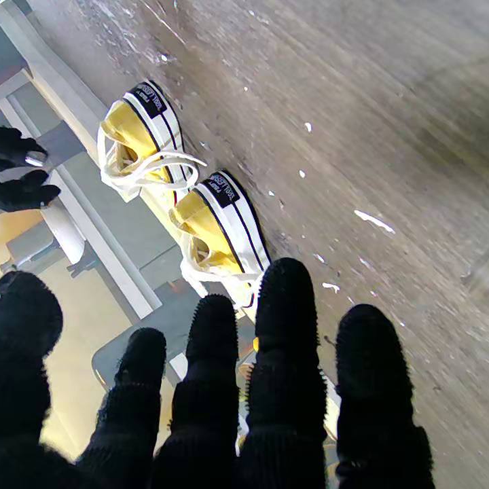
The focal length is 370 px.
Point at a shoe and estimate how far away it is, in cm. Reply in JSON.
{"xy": [223, 246], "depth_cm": 34.8}
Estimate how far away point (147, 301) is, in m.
0.620
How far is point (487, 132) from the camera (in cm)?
10.9
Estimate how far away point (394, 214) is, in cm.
17.2
